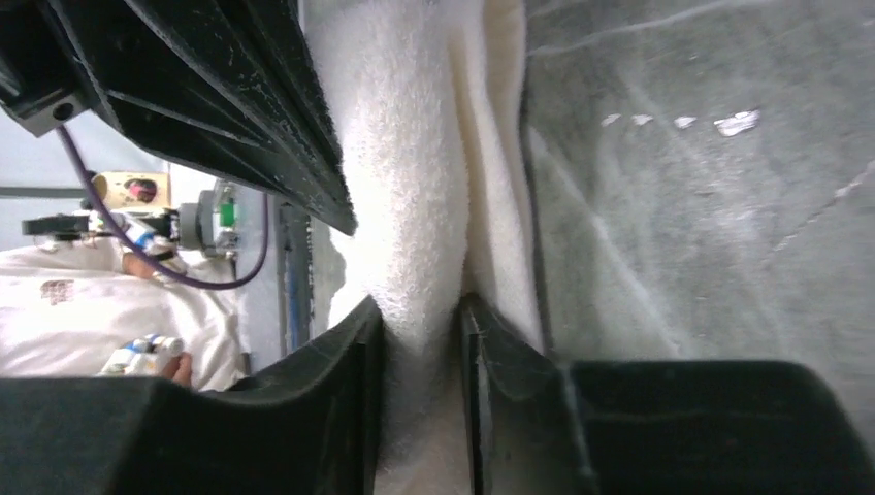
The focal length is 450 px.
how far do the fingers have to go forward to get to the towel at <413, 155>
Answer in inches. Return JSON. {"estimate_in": 0.5}
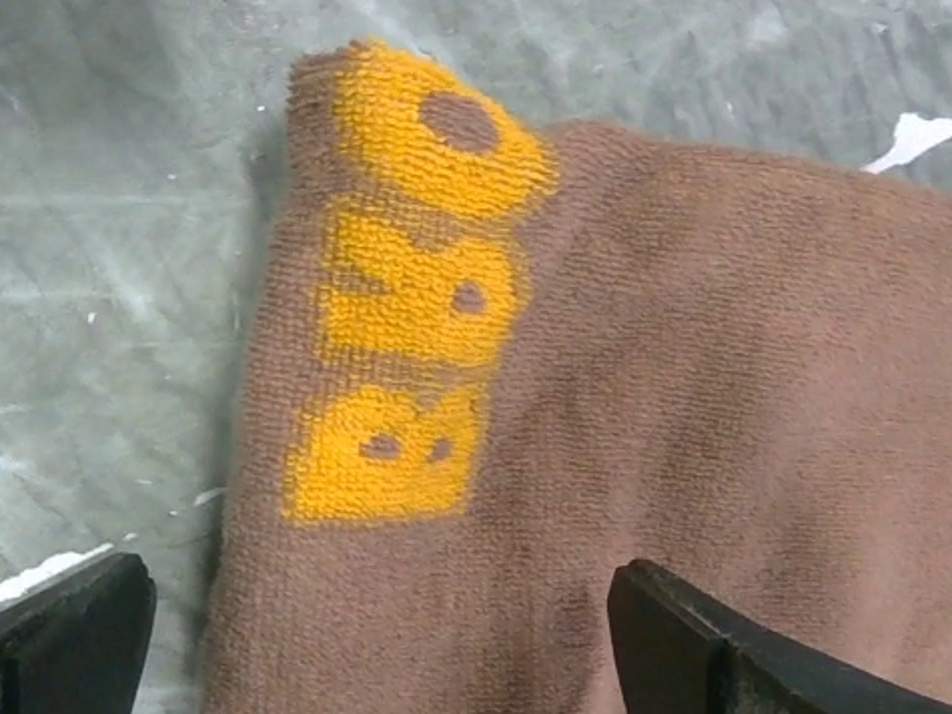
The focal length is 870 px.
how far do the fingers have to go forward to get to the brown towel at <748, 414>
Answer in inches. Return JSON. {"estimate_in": 1.5}
